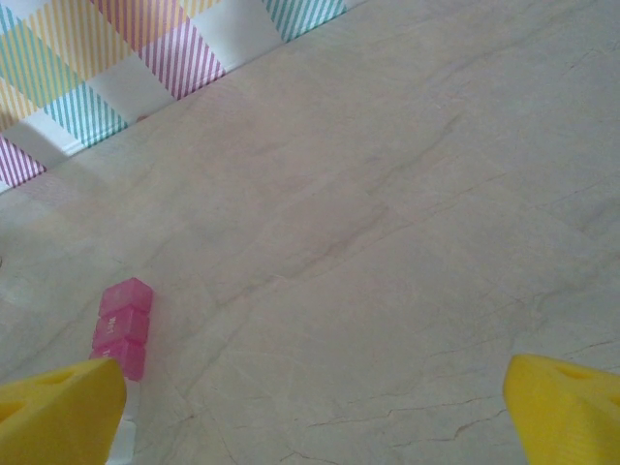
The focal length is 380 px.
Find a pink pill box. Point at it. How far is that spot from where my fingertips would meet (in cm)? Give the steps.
Where the fingertips would meet: at (311, 377), depth ≈ 9.3 cm
Pink pill box: at (132, 293), depth ≈ 32.3 cm
Ahead = object depth - fingertip depth = 32.3 - 9.3 = 23.0 cm
Right of the fingertips ≈ -14.9 cm
Down from the fingertips ≈ 1.5 cm
Distance = √(ahead² + right² + down²) = √(23.0² + (-14.9)² + 1.5²) = 27.4 cm
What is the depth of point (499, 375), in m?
0.196
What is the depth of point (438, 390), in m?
0.204
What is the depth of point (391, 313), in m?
0.238
